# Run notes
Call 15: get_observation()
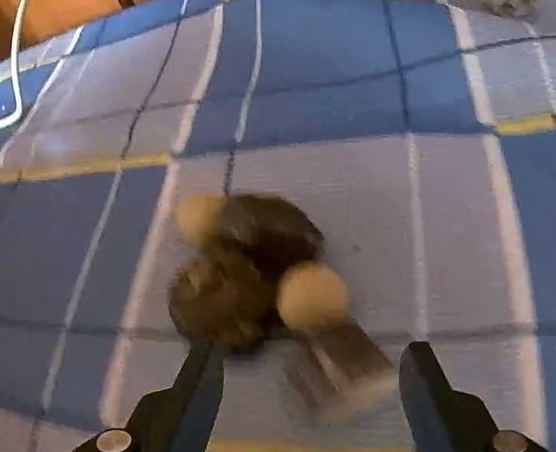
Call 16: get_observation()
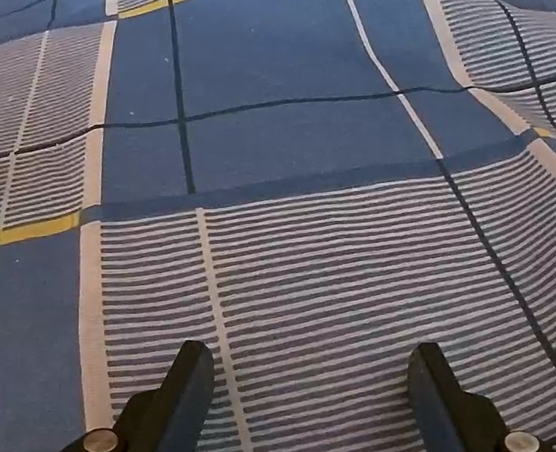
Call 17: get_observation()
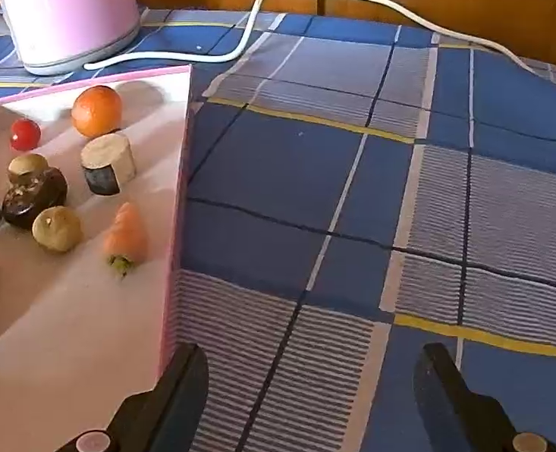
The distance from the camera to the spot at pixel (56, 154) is 0.32 metres.
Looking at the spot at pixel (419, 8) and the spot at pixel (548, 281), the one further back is the spot at pixel (419, 8).
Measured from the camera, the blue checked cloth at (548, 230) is 0.26 metres away.
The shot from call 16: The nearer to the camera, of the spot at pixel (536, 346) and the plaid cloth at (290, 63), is the spot at pixel (536, 346).
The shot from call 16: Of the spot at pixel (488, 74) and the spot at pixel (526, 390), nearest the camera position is the spot at pixel (526, 390).
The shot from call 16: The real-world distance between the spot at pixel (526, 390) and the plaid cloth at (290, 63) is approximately 0.17 metres.
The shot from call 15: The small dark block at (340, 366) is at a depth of 0.14 metres.
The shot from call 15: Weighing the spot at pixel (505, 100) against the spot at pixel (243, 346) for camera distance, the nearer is the spot at pixel (243, 346).
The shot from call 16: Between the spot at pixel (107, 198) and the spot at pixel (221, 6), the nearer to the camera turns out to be the spot at pixel (107, 198).
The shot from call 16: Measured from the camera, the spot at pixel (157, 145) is 0.18 metres away.
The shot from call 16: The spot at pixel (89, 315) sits 0.13 metres from the camera.
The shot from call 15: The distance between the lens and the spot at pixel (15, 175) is 0.31 metres.
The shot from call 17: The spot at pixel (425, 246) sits 0.25 metres from the camera.
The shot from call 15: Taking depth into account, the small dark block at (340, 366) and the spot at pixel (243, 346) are 0.05 metres apart.
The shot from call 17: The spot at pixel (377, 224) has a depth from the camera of 0.27 metres.
